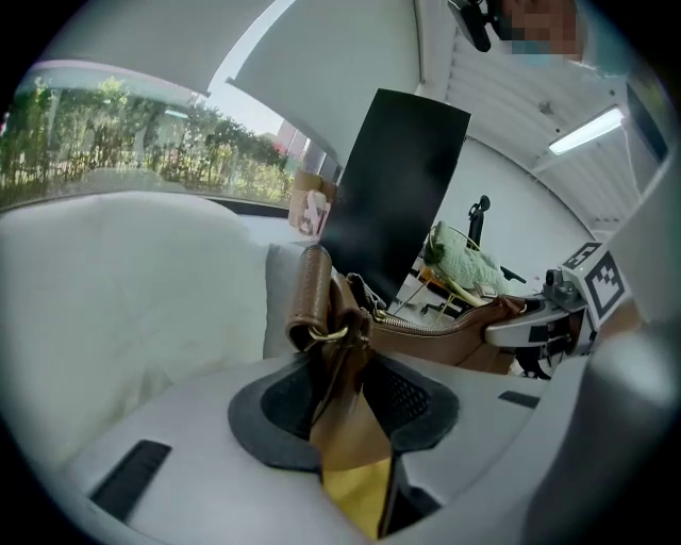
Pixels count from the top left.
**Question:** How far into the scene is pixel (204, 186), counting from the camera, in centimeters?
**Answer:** 45.2

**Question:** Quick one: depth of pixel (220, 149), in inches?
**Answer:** 17.8

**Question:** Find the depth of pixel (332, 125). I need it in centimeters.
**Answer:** 61.9

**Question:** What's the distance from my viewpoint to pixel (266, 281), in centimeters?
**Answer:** 27.9

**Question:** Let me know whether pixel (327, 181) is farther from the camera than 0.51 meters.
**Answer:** Yep

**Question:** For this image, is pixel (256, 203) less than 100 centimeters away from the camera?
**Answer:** Yep

